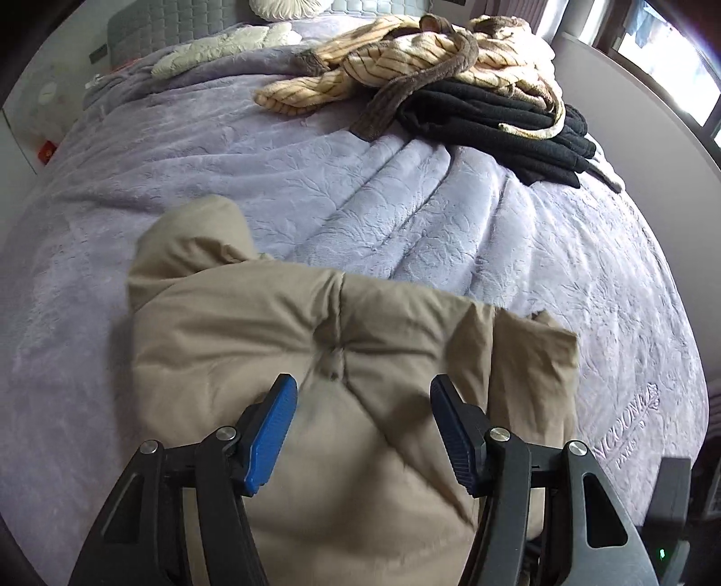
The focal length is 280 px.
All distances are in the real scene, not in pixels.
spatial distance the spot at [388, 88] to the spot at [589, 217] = 428 mm
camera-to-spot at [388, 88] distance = 347 mm
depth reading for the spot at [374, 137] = 408 mm
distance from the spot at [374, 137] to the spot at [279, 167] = 167 mm
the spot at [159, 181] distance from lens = 360 mm
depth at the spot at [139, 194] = 349 mm
